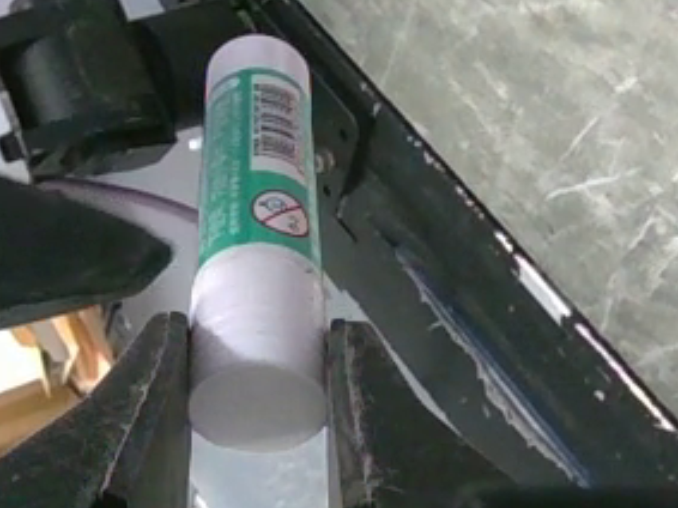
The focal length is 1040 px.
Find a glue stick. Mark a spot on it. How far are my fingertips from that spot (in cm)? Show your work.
Where the fingertips would meet: at (273, 334), depth ≈ 14.9 cm
Glue stick: at (255, 298), depth ≈ 14.1 cm
Forward = object depth − fingertip depth = 14.1 − 14.9 = -0.8 cm
Right of the fingertips ≈ -0.2 cm
Down from the fingertips ≈ -0.6 cm
Total distance = √(forward² + right² + down²) = √((-0.8)² + (-0.2)² + (-0.6)²) = 1.0 cm
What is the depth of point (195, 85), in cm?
51.8
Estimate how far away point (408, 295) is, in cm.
51.4
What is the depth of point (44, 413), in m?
1.564
